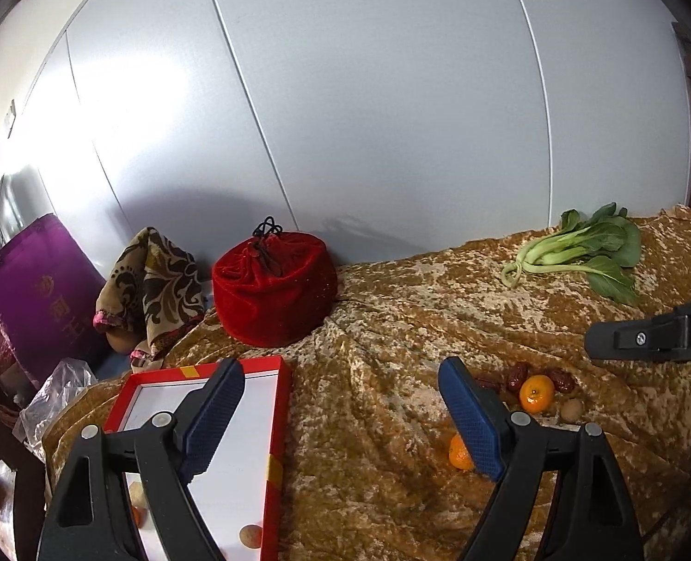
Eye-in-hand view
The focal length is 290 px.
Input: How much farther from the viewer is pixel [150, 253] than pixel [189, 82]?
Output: 74 mm
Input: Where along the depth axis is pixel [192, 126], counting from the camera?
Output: 339 mm
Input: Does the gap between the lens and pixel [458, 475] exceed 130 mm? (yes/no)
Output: yes
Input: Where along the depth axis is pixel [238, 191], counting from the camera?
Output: 400 mm
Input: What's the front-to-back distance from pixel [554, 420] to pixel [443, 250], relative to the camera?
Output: 228 mm
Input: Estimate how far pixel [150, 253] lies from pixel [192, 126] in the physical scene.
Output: 207 mm
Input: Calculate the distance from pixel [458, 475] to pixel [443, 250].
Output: 303 mm
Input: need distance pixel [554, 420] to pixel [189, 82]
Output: 587 mm
